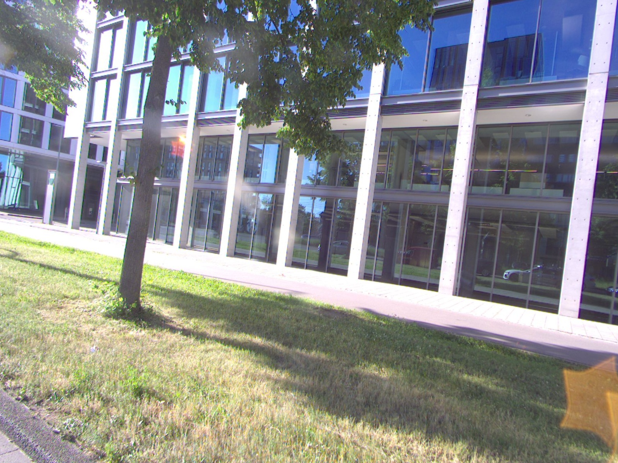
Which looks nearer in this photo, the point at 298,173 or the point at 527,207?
the point at 527,207

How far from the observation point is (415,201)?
1592 cm

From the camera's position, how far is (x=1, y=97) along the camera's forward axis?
41.4 m

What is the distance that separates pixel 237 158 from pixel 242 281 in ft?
30.8

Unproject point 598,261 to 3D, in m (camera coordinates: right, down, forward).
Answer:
(9.89, 0.99, 12.45)

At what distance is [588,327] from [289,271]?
33.8 ft

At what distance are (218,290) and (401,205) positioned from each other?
1153cm

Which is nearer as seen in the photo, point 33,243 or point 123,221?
point 33,243

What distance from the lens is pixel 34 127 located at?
1701 inches

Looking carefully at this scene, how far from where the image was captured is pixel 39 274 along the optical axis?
789 centimetres

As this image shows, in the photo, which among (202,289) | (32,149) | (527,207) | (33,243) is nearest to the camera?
(202,289)

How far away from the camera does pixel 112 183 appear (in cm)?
2627

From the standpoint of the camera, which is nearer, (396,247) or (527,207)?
(527,207)

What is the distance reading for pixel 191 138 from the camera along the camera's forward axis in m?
21.7

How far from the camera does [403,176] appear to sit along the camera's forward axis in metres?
18.3

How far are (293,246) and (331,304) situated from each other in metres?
8.56

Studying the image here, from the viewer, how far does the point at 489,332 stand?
7977mm

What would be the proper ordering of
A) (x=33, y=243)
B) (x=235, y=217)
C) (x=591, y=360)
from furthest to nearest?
(x=235, y=217) → (x=33, y=243) → (x=591, y=360)

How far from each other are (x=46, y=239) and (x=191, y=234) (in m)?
9.19

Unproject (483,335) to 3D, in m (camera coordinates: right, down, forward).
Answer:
(3.59, 2.06, 7.61)

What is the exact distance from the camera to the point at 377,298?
11.1 meters

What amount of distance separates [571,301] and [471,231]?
561 centimetres

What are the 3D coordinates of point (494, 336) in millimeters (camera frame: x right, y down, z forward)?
(3799, 2074, 7562)
